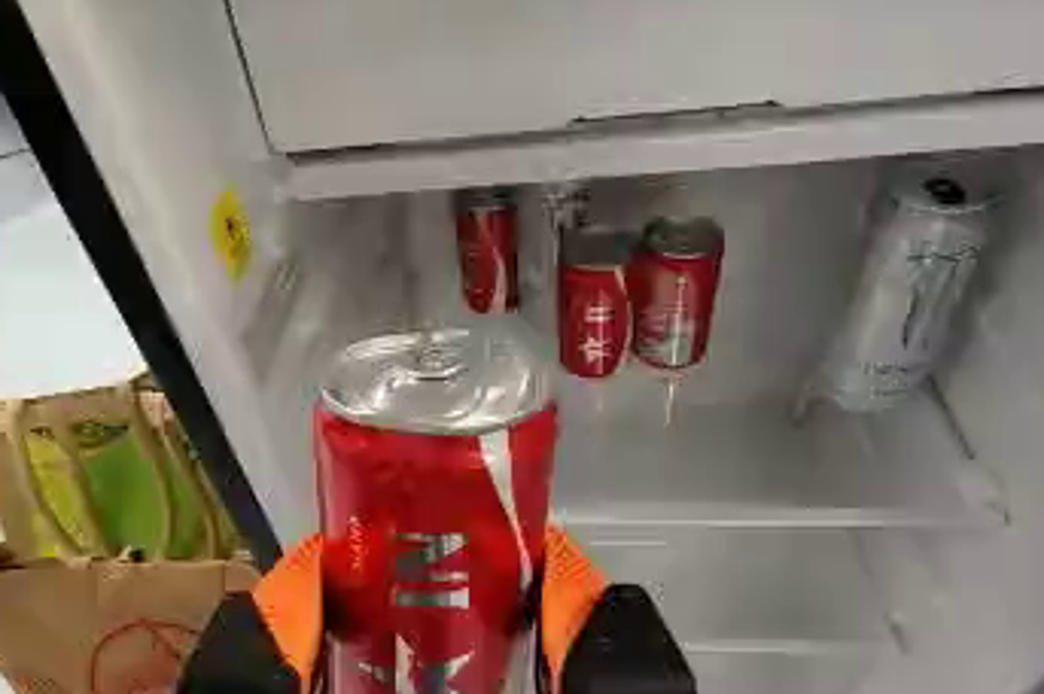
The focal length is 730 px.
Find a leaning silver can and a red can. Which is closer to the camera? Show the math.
Leaning silver can: at (911, 290), depth ~ 43.4 cm
Red can: at (595, 318), depth ~ 51.7 cm
Depths: 43.4 < 51.7
Answer: leaning silver can
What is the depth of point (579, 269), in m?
0.499
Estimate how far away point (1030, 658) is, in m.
0.423
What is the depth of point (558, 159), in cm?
30.0
